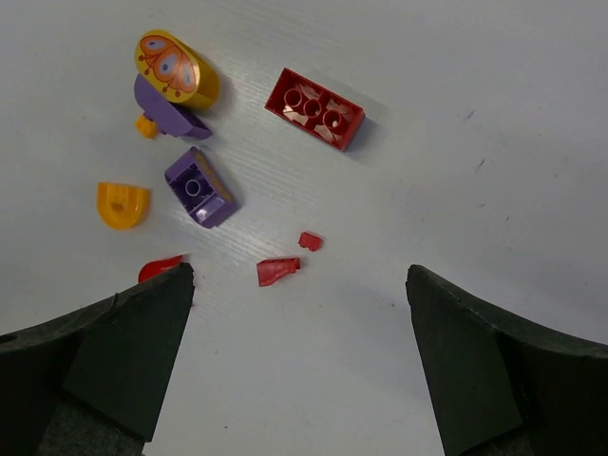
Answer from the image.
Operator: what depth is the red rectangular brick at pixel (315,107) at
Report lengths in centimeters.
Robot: 26.9
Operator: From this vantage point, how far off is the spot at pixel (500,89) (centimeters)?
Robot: 26.0
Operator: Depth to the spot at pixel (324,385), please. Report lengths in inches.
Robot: 12.3
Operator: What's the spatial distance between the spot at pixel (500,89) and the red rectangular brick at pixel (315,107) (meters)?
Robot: 0.130
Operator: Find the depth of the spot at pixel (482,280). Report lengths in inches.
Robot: 10.8
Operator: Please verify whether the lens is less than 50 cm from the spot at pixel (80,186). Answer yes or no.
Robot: yes
